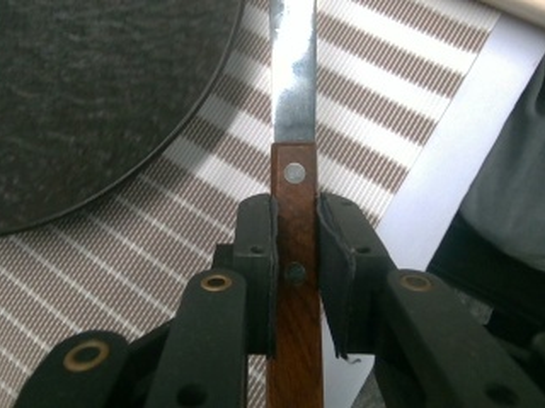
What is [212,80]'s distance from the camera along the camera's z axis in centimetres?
13.5

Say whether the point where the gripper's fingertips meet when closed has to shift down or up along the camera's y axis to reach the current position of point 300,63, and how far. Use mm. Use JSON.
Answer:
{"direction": "up", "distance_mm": 46}

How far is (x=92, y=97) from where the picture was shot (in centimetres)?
14.9

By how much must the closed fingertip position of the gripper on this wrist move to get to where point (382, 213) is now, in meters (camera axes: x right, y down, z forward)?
(0.037, -0.004, 0.031)

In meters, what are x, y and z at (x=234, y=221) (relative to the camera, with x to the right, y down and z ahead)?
(-0.015, 0.007, 0.147)

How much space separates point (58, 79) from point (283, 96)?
4.42 inches

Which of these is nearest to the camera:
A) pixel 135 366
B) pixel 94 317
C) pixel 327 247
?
pixel 135 366

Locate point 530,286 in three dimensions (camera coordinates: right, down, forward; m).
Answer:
(0.197, 0.063, 0.289)

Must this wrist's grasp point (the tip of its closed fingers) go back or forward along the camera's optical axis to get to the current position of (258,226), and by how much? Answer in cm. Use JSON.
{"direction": "back", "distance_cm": 2.8}

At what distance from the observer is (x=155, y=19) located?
0.507 ft

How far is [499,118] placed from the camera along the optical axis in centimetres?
14.9

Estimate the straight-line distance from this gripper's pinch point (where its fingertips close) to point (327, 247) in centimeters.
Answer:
2.7

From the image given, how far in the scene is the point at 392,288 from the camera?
69mm

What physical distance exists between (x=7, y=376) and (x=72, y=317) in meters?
0.035

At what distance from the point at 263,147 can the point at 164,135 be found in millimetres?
41

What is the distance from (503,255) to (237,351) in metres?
0.299

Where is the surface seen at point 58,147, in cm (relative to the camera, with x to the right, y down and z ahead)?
(-8.5, -2.3, 14.3)

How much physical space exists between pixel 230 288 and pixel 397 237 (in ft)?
0.305

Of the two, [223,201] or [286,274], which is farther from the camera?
[223,201]

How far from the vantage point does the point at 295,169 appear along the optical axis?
0.318 feet

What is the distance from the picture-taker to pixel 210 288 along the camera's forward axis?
0.069 m

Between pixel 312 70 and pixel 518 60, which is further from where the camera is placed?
pixel 518 60

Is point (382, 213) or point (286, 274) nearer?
point (286, 274)

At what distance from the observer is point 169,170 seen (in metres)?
0.153

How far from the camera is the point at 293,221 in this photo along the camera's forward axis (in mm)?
94

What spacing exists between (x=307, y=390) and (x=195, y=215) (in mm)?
83

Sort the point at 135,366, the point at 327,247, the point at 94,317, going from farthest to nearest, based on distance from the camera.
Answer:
1. the point at 94,317
2. the point at 327,247
3. the point at 135,366
